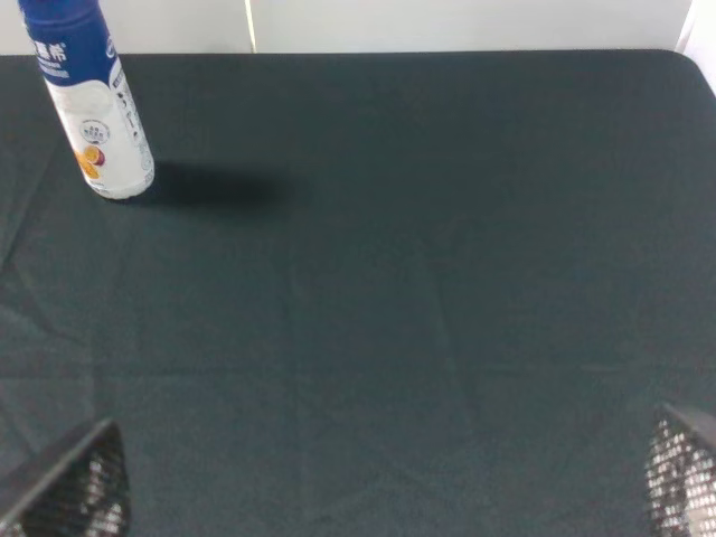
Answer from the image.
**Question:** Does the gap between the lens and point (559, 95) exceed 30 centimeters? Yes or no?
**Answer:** yes

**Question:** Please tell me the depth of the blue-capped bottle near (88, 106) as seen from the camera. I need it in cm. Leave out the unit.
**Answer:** 44.6

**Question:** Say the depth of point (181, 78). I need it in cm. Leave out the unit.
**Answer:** 61.9

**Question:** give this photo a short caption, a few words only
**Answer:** blue and white bottle near a corner

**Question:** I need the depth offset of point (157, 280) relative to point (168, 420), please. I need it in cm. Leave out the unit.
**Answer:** 6.8

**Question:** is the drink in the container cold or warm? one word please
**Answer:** unknown

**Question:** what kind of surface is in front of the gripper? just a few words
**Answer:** dark, slightly creased cloth

